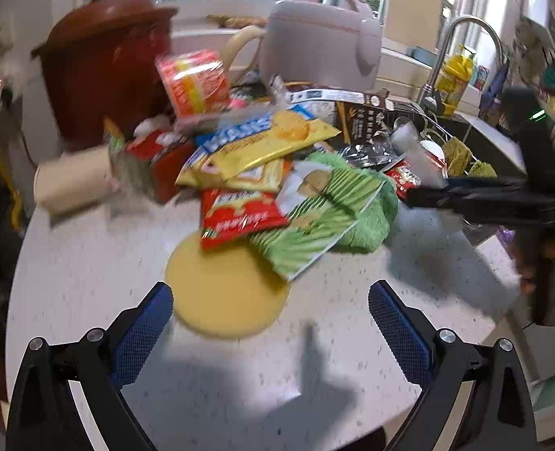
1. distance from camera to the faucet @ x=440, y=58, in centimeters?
42.6 cm
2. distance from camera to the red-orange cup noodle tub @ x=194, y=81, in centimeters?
20.6 cm
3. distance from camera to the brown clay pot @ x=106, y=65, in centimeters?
18.5 cm
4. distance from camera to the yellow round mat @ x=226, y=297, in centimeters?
15.2 cm
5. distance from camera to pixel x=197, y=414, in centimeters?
11.4 cm
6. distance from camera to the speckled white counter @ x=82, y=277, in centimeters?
15.8 cm
